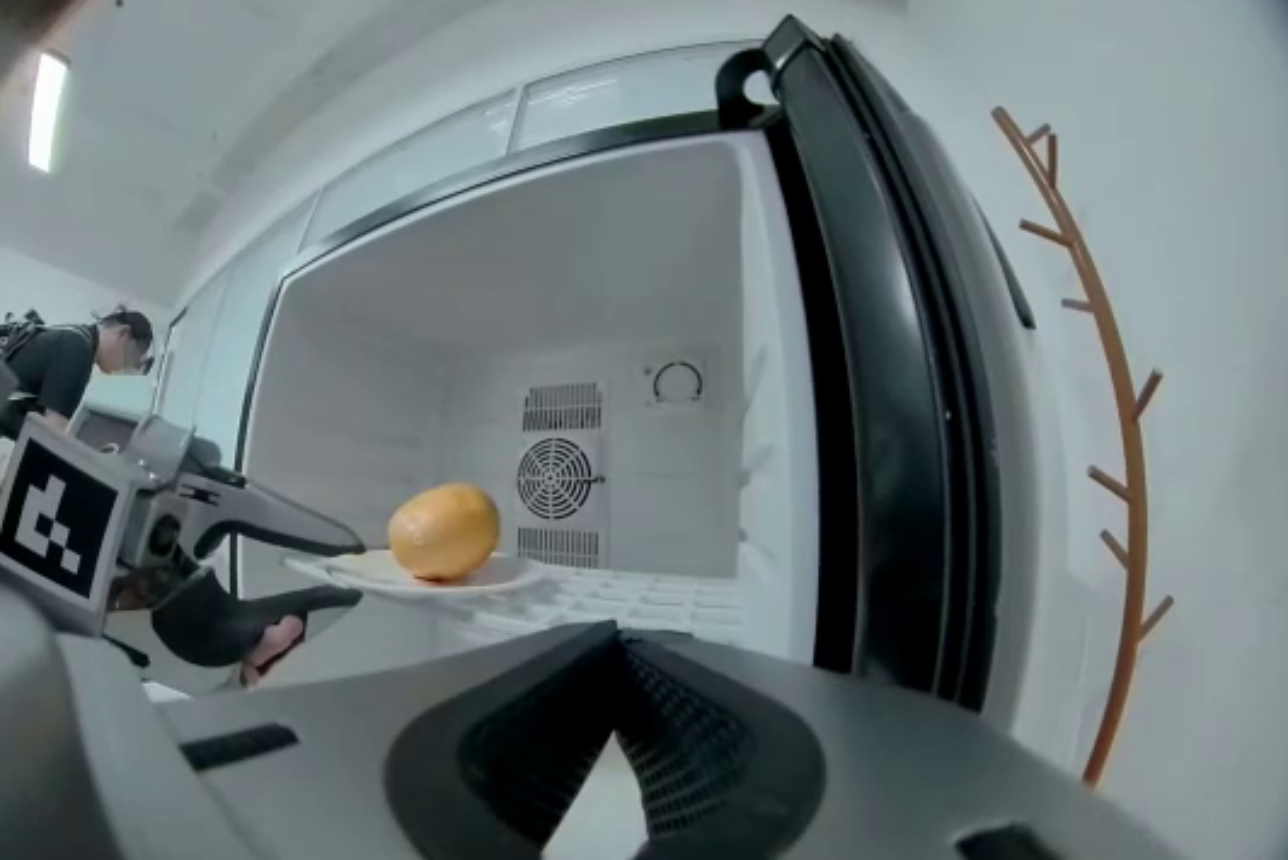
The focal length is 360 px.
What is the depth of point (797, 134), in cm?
9.6
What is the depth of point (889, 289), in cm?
7.6
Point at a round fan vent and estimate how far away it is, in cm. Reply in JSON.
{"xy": [555, 478], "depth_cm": 34.9}
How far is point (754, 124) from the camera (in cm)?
13.1
